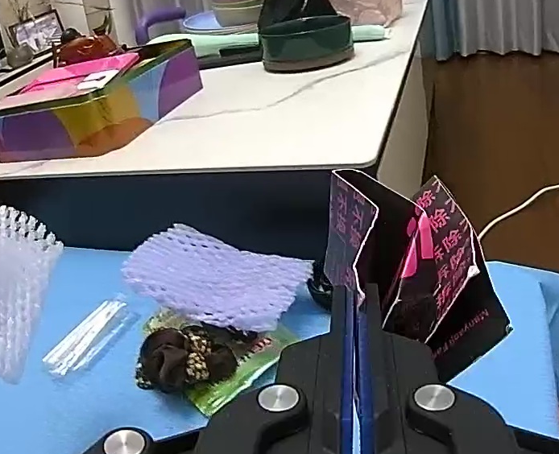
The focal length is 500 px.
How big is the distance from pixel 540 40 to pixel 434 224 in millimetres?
2208

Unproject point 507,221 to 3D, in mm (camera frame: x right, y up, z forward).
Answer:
(470, 5, 952)

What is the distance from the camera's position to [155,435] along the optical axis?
1.077 feet

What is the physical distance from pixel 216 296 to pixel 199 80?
0.42m

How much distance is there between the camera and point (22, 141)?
1.876ft

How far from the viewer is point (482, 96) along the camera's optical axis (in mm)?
1590

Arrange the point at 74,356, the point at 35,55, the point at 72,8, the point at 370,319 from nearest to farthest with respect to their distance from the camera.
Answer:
1. the point at 370,319
2. the point at 74,356
3. the point at 35,55
4. the point at 72,8

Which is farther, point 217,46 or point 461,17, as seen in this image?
point 461,17

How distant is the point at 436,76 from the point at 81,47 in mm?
1554

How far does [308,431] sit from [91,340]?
392 mm

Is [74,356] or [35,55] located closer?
[74,356]

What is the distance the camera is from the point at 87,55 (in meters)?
0.65

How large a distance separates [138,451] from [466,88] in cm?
182.9

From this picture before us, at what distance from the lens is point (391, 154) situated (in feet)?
1.57

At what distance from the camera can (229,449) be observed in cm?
7.1

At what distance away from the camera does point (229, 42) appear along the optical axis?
0.85 meters

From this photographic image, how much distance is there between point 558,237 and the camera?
0.86 m

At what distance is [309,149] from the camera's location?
1.444 feet

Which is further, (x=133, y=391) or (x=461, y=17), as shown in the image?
(x=461, y=17)

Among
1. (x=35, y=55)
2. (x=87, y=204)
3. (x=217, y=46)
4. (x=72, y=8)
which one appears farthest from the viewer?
(x=72, y=8)

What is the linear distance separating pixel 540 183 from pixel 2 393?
3.663 feet

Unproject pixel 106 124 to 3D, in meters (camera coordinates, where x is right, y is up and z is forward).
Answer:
(-0.198, 0.111, 0.528)

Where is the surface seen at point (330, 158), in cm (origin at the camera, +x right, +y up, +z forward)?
(4.3, 5.8, 41.7)
